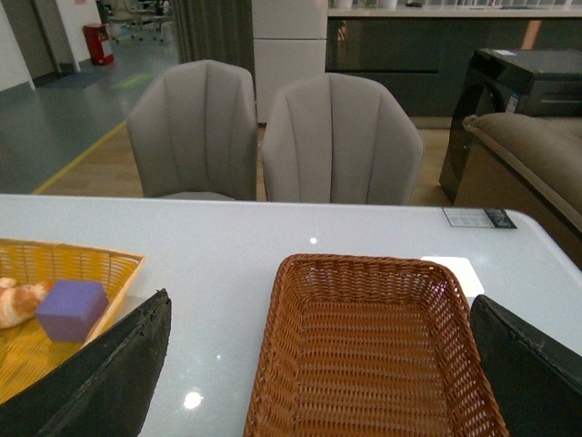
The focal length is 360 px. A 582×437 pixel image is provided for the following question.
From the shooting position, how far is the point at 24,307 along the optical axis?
502mm

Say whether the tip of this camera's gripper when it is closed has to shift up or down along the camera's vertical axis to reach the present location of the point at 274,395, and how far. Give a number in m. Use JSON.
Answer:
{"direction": "down", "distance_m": 0.163}

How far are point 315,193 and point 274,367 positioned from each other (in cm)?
72.9

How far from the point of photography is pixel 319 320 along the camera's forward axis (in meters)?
0.509

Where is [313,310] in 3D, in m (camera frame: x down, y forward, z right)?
(0.127, 0.525, 0.032)

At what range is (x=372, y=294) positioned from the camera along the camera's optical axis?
534 millimetres

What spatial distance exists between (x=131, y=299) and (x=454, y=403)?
466 mm

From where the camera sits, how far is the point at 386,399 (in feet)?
1.372

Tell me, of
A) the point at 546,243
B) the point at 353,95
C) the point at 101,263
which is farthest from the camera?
the point at 353,95

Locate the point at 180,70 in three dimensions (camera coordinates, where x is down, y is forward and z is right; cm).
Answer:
(-47.9, 113.4, -34.9)

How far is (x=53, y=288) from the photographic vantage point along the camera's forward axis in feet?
1.574

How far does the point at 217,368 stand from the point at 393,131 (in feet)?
2.550

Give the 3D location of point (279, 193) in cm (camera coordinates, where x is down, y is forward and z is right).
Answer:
(-8.1, 99.9, -3.2)

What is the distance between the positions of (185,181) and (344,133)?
1.958 ft

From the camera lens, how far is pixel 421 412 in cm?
40.6

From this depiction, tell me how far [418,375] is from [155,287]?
0.408 metres

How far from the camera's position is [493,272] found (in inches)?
25.30

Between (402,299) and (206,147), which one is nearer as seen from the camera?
(402,299)

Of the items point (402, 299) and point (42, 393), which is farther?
point (402, 299)

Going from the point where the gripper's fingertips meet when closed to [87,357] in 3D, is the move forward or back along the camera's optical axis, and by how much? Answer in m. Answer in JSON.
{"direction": "back", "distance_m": 0.029}

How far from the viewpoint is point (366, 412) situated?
1.327 ft

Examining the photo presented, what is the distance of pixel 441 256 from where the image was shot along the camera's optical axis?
0.681 meters

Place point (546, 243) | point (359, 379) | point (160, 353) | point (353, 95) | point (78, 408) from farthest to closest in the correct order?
point (353, 95), point (546, 243), point (359, 379), point (160, 353), point (78, 408)

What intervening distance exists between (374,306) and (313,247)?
0.624 ft

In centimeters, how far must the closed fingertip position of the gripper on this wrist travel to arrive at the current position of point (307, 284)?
43.6

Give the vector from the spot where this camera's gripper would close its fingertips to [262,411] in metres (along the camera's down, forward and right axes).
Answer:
(0.163, 0.254, -0.036)

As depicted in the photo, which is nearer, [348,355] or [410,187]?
[348,355]
